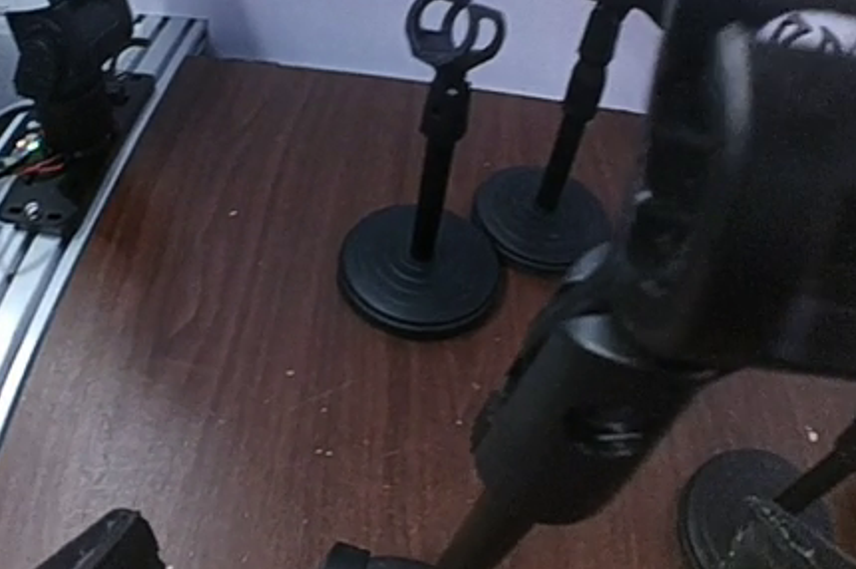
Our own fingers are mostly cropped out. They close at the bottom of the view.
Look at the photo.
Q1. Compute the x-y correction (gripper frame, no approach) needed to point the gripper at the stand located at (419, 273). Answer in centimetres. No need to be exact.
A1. 1cm left / 14cm down

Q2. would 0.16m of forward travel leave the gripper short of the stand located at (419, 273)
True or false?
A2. true

